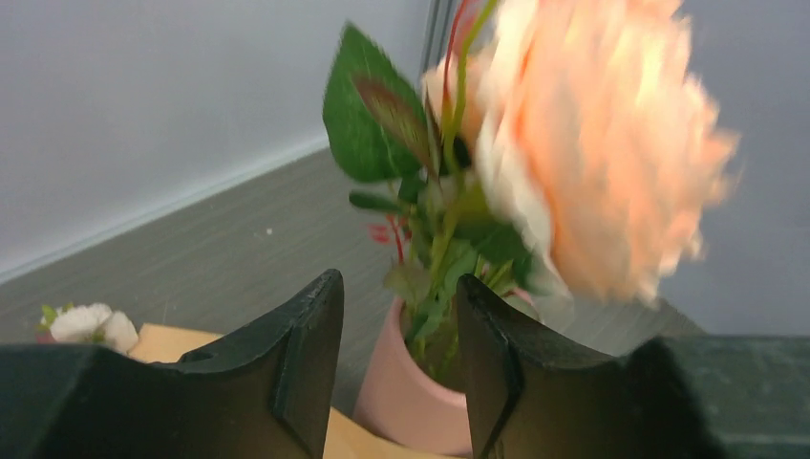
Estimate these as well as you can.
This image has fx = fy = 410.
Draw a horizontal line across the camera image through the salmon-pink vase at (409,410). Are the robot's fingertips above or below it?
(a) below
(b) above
(b)
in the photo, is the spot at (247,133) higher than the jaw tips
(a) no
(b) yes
(b)
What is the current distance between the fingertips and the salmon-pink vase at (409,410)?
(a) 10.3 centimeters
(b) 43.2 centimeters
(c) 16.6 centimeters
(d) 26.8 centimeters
(a)
